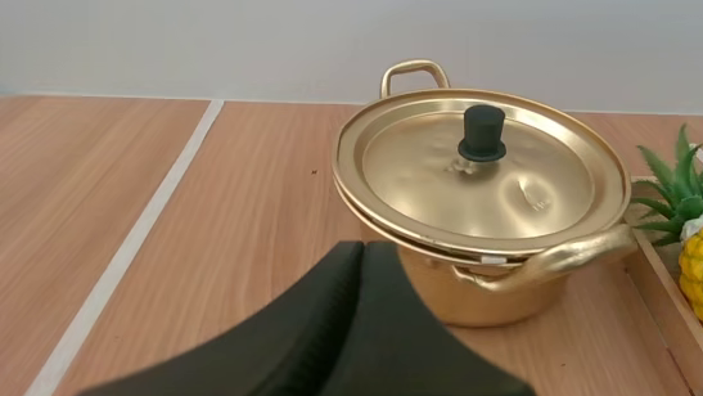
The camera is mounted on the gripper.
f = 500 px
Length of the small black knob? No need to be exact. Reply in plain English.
Maybe 3 cm.

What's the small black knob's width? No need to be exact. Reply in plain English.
Around 2 cm, I'd say.

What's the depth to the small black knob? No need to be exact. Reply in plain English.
Around 27 cm.

